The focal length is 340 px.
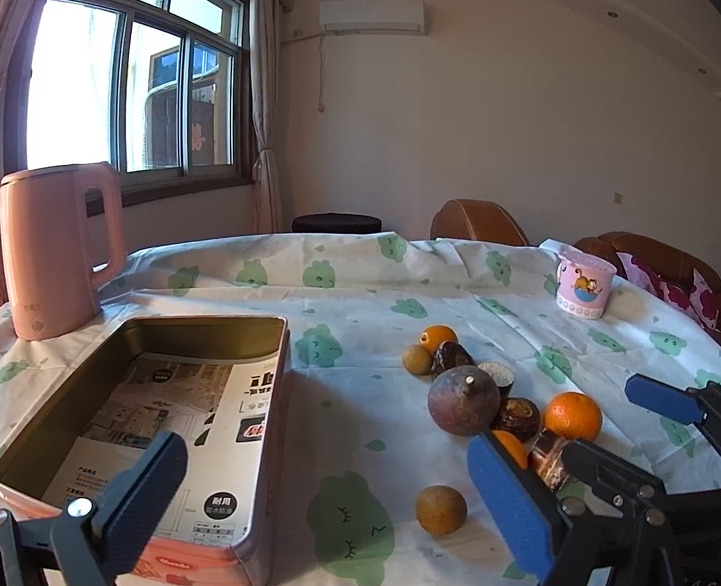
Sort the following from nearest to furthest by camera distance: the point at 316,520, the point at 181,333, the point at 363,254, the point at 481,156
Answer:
1. the point at 316,520
2. the point at 181,333
3. the point at 363,254
4. the point at 481,156

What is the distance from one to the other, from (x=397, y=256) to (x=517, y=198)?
2333mm

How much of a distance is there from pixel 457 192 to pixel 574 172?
1038 mm

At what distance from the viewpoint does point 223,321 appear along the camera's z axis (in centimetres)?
26.1

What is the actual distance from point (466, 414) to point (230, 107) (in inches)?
97.03

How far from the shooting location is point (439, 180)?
8.017 ft

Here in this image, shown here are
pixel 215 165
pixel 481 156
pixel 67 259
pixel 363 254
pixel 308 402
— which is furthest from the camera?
pixel 481 156

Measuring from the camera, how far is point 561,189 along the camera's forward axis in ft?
7.530

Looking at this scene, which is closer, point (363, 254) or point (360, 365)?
point (360, 365)

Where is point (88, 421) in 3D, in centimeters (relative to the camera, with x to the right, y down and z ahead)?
(-19.8, 8.8, 17.6)

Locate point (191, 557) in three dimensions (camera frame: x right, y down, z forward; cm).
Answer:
(-5.9, 9.3, 8.2)

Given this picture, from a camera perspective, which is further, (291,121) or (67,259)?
(291,121)

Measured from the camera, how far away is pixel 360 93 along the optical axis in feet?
7.543

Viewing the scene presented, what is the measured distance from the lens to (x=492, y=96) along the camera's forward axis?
84.95 inches

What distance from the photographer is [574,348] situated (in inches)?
13.44

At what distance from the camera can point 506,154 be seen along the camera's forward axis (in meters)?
2.294

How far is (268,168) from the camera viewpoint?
2262mm

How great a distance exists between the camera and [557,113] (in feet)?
6.871

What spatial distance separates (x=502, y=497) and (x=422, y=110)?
2.677m

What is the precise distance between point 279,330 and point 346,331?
0.286ft

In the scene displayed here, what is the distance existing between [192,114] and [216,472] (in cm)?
208.9

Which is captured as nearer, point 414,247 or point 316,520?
point 316,520

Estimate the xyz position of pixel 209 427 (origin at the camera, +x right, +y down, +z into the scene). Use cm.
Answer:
(-10.1, 8.9, 19.8)
